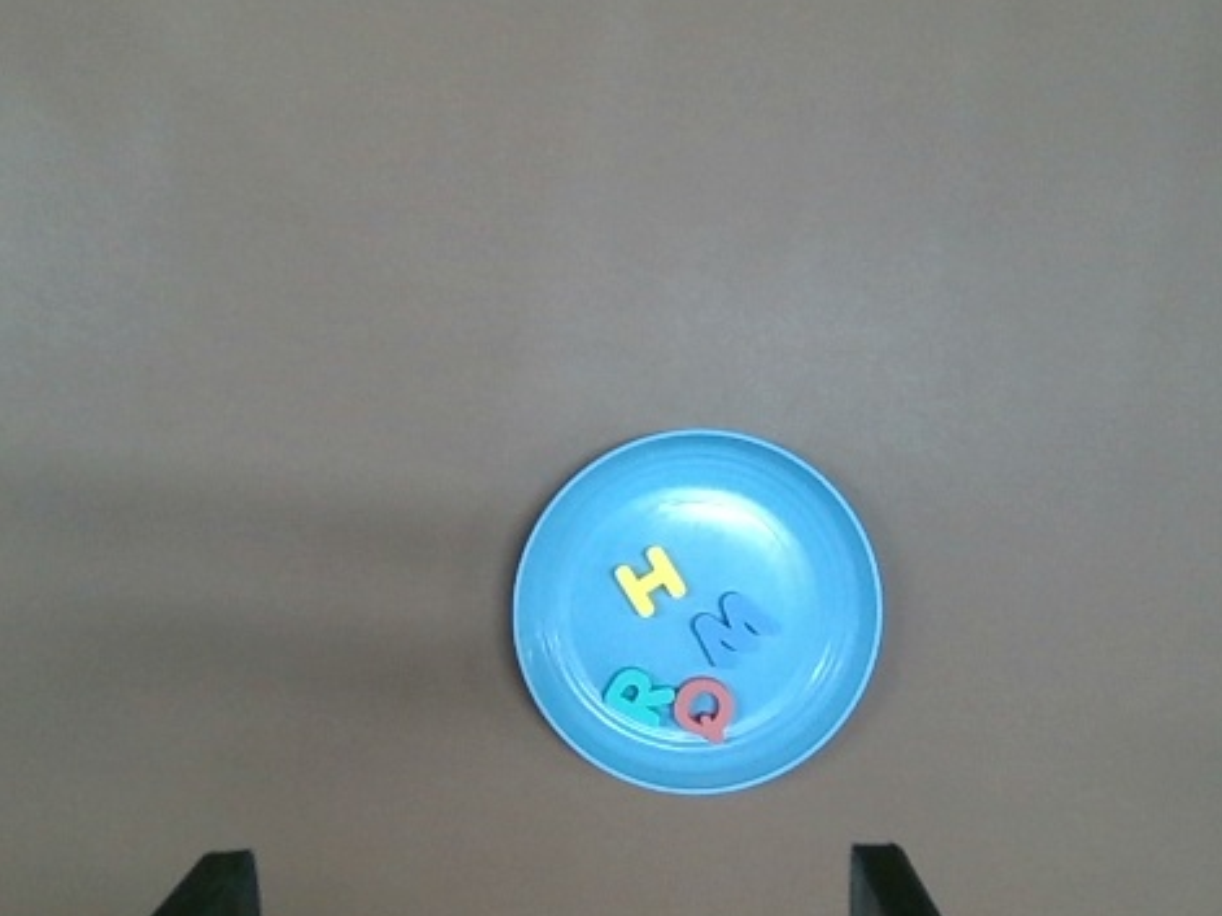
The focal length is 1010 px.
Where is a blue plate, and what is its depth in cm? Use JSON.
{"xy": [696, 587], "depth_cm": 55.1}
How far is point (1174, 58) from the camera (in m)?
0.547
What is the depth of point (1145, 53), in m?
0.547
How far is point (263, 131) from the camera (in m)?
0.542
